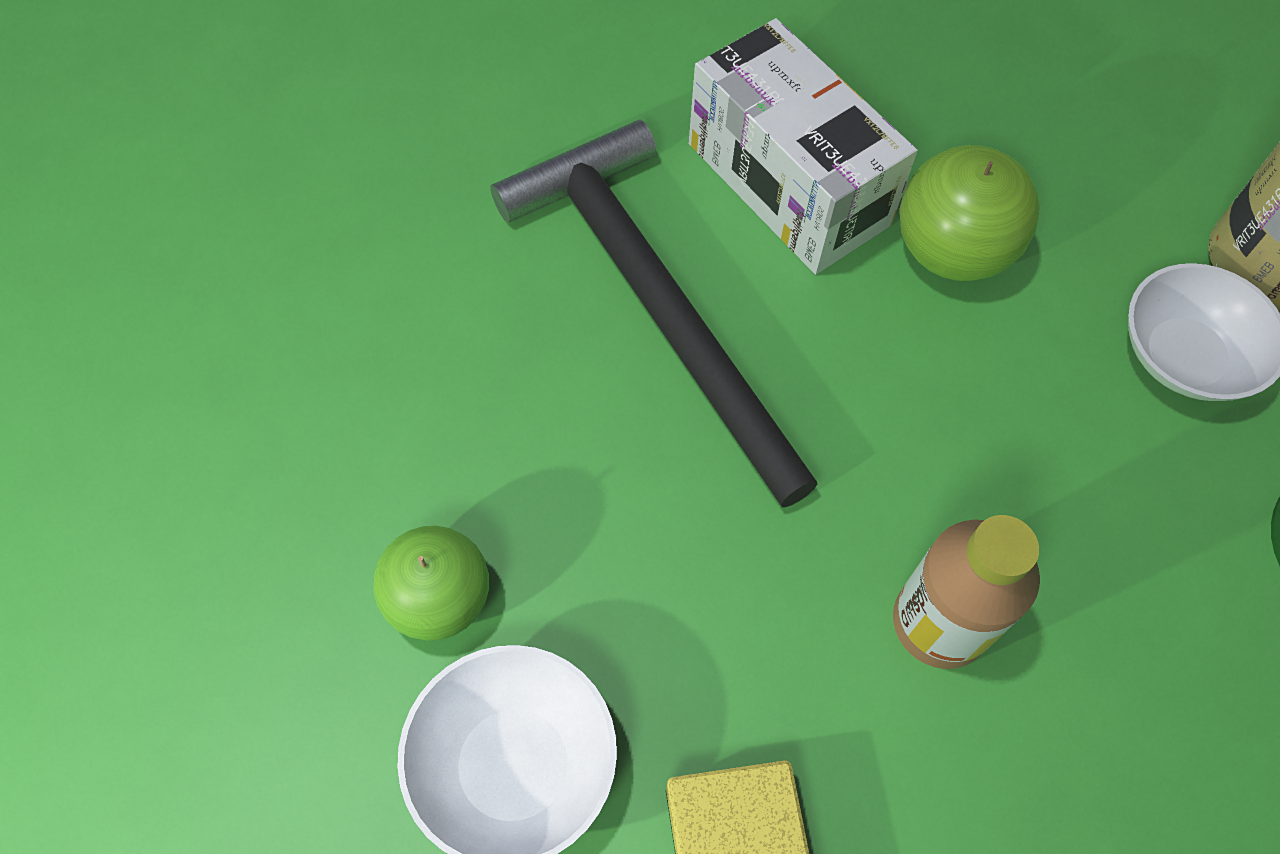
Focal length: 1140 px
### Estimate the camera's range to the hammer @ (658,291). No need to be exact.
Approximately 70 cm.

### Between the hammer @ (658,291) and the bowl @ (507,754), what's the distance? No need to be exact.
Approximately 29 cm.

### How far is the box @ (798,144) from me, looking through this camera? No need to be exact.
Approximately 69 cm.

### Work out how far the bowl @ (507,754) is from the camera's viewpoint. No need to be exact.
Approximately 60 cm.

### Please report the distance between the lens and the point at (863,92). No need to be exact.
Approximately 81 cm.

